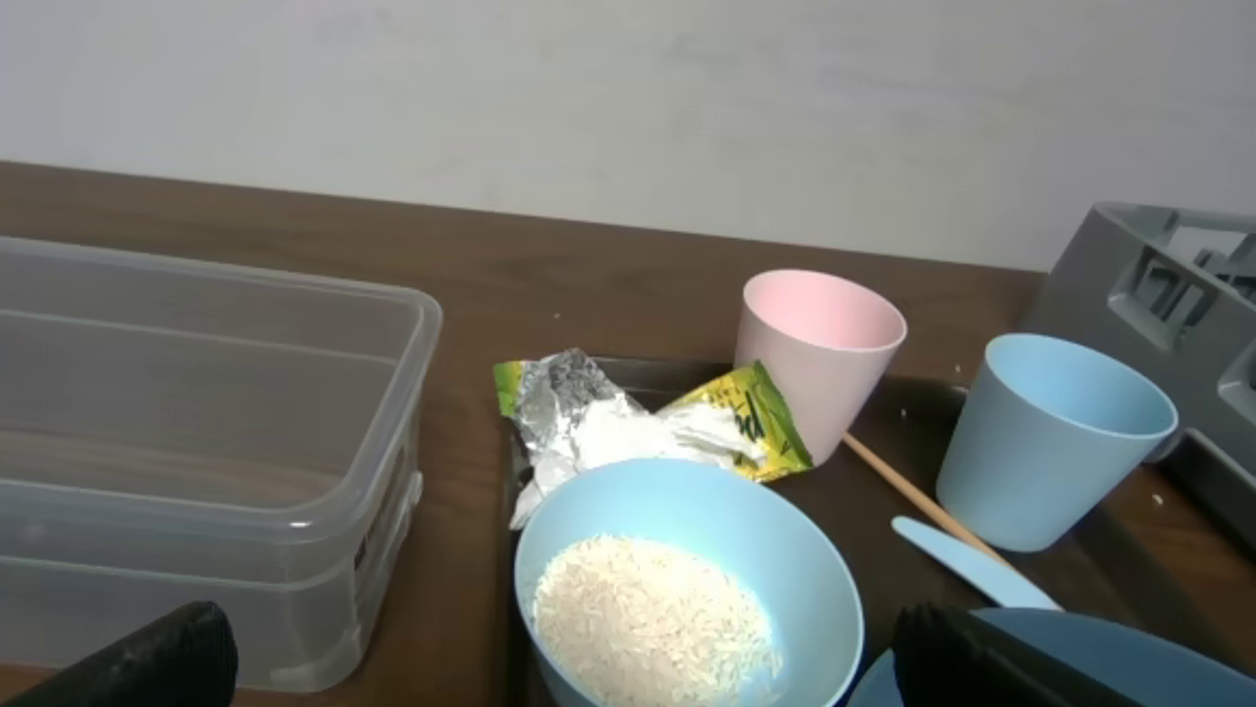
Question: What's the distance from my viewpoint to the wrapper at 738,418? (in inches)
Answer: 13.2 in

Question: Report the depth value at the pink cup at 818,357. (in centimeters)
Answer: 31.1 cm

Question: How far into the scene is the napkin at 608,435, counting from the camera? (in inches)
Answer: 12.7 in

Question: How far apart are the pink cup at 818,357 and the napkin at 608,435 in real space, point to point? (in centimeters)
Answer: 10.0 cm

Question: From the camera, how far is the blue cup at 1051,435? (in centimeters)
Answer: 28.5 cm

